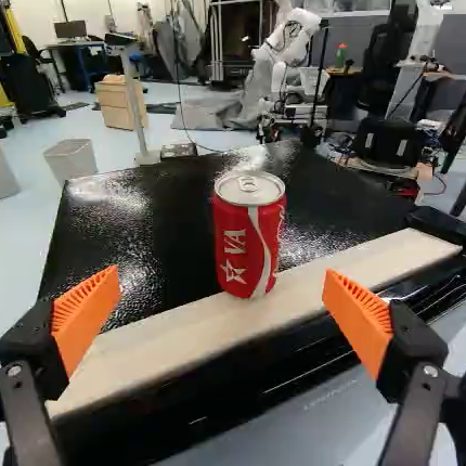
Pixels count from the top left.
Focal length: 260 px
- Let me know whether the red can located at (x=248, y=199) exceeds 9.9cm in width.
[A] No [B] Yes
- A
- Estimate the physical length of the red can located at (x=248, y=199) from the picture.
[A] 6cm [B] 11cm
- B
